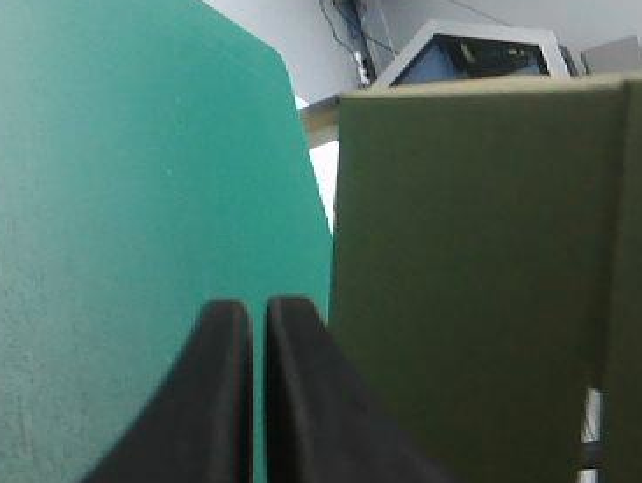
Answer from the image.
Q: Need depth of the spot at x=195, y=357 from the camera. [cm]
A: 10
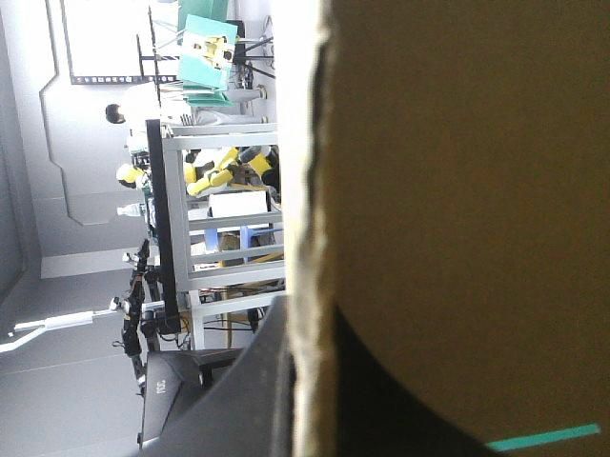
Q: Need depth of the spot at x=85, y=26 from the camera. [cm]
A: 623
